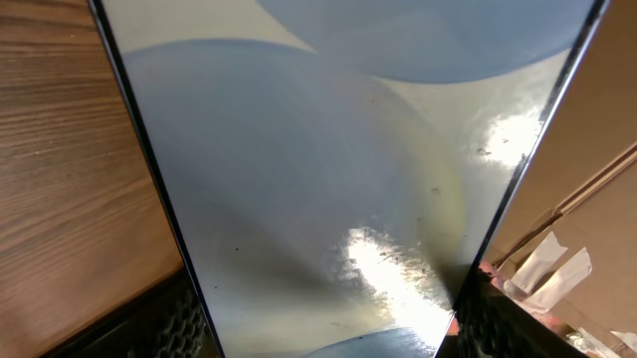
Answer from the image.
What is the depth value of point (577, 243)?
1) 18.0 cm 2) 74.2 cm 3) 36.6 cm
2

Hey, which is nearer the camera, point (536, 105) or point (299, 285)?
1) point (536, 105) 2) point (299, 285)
1

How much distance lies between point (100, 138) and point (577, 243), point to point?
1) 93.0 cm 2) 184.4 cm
1

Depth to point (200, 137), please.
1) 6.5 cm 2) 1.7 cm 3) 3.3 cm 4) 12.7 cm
1

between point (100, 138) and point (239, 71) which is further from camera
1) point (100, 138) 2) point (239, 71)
1

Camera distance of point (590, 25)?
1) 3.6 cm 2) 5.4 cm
2

